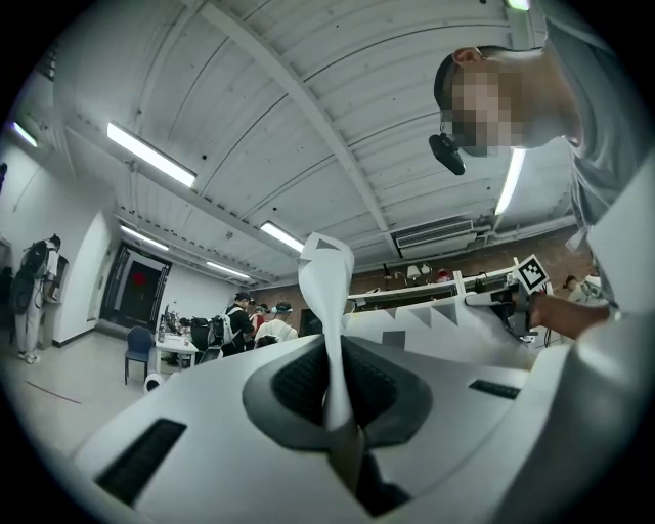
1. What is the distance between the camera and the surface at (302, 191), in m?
1.900
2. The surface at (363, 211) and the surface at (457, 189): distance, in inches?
55.0
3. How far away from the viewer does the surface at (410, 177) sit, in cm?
161.0
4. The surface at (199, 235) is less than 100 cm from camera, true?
No
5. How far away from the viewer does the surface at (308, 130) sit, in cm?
118.8
